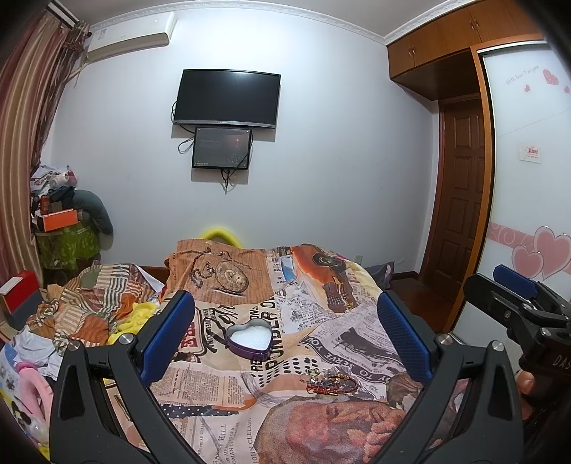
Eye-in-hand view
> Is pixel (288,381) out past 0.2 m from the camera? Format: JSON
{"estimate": true}
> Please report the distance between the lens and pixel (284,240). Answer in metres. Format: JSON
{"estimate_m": 1.733}
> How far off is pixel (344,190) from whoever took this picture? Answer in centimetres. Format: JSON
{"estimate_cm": 175.4}
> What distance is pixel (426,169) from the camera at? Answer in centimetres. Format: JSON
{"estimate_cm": 192.3}
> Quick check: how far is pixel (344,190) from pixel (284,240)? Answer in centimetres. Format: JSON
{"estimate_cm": 63.6}
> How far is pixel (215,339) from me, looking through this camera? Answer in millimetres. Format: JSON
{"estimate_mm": 417}
